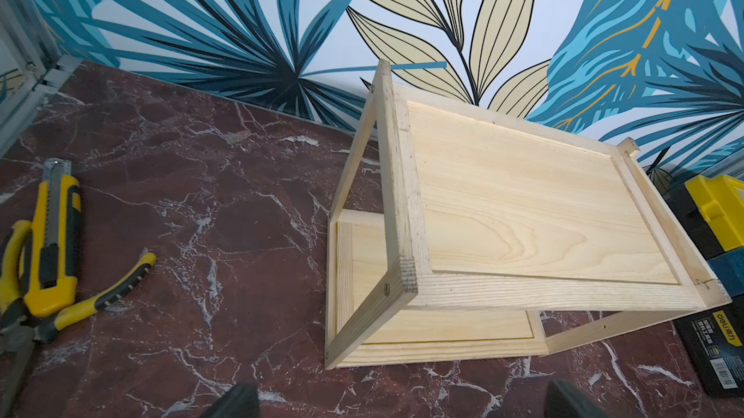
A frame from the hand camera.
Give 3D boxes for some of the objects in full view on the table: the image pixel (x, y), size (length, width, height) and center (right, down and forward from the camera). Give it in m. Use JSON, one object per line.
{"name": "wooden shelf rack", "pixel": [497, 235], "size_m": [0.429, 0.182, 0.230], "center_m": [0.164, 0.052, 0.346]}

